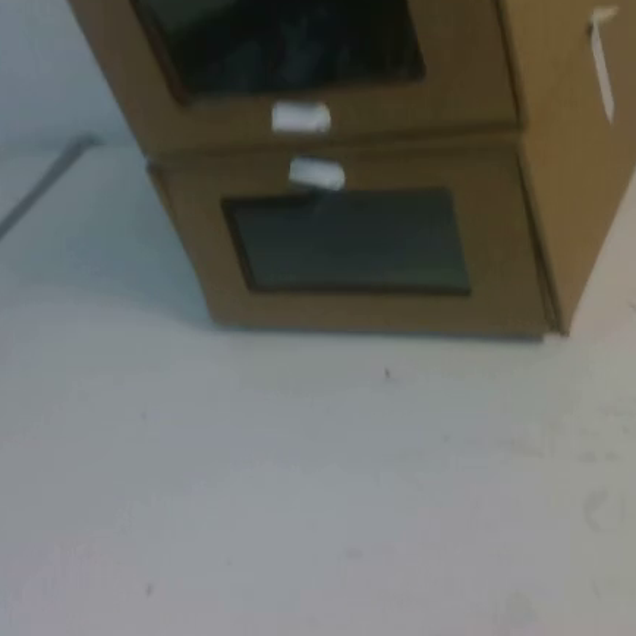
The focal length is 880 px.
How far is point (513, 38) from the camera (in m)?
0.456
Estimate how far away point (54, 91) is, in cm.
106.5
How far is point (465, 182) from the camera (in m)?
0.515
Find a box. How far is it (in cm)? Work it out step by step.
Pixel: (216, 31)
Endpoints: (91, 45), (575, 45)
Apparent size = 575 - 91 = 484 px
Physical size ≈ 30.1 cm
Depth = focal length × physical size / apparent size = 880 × 30.1 / 484 = 54.7 cm
